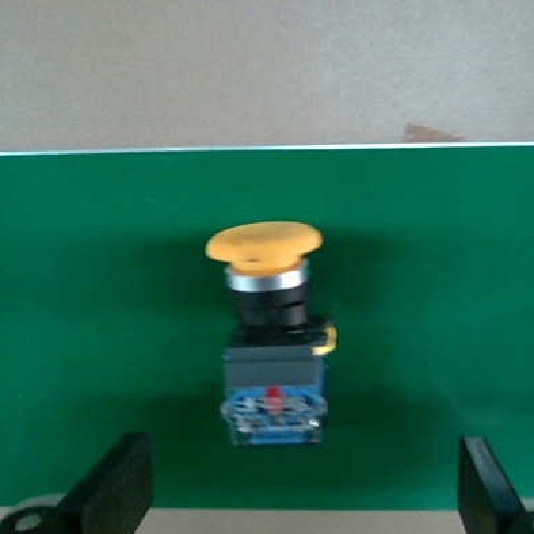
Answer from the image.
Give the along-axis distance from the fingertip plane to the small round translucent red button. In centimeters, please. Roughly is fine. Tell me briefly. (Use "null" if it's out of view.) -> null
Compute the distance from the fingertips to the yellow-capped button. In centimeters, please. Roughly is fine. Tell me briefly. (Use "null" if it's out of view.) -> About 4 centimeters.
